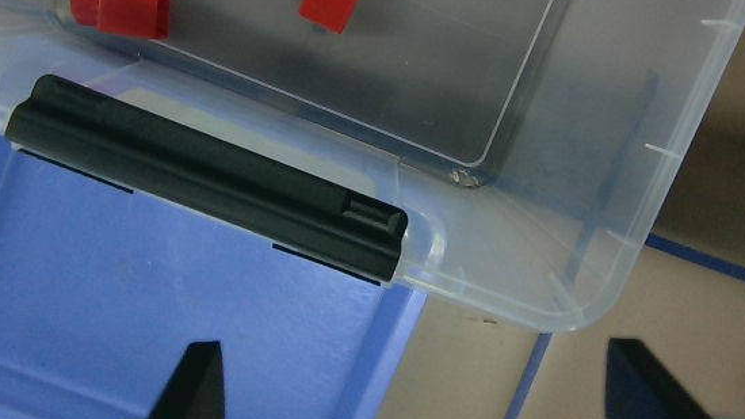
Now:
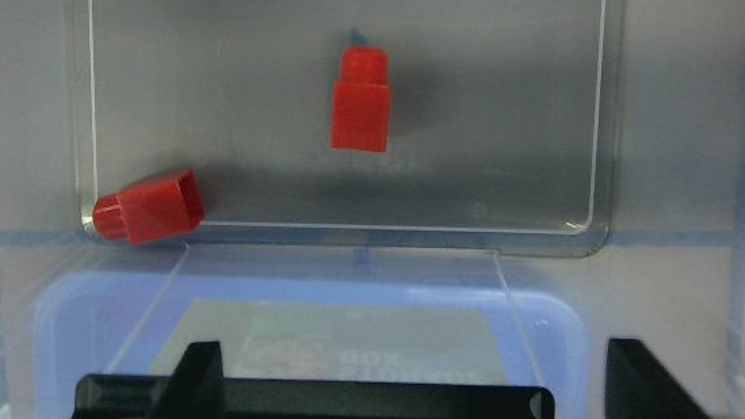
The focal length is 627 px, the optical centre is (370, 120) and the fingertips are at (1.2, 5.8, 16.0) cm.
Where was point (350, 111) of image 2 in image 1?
out of view
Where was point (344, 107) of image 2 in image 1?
out of view
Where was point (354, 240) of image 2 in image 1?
[285, 107]
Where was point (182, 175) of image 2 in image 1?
out of view
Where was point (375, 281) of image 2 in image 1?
[293, 137]
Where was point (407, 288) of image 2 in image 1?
[317, 152]
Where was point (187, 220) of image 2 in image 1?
[154, 31]
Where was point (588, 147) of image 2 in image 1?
[502, 101]
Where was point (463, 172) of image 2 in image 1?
[396, 83]
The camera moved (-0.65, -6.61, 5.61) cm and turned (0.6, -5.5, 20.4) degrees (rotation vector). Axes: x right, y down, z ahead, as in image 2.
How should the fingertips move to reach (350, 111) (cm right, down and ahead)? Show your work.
Same point in image 1: out of view, so can't triangulate
Estimated depth ≈ 34.6 cm
Right of the camera = (x − centre x) × depth ÷ focal length = (350 − 370) × 34.6 ÷ 627 = -1.1 cm
Down from the camera = (y − centre y) × depth ÷ focal length = (111 − 120) × 34.6 ÷ 627 = -0.5 cm
From the fingertips = (right, down, depth) − fingertips = (-1.1, -0.5, 34.6) − (1.2, 5.8, 16.0) = (-2.3, -6.3, 18.6) cm
Would closing now pinch that exact spot? no
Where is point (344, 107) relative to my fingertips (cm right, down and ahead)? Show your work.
Same point in image 1: out of view, so can't triangulate
Estimated depth ≈ 34.6 cm
Right of the camera = (x − centre x) × depth ÷ focal length = (344 − 370) × 34.6 ÷ 627 = -1.4 cm
Down from the camera = (y − centre y) × depth ÷ focal length = (107 − 120) × 34.6 ÷ 627 = -0.7 cm
From the fingertips = (right, down, depth) − fingertips = (-1.4, -0.7, 34.6) − (1.2, 5.8, 16.0) = (-2.6, -6.5, 18.6) cm
Would closing now pinch that exact spot? no
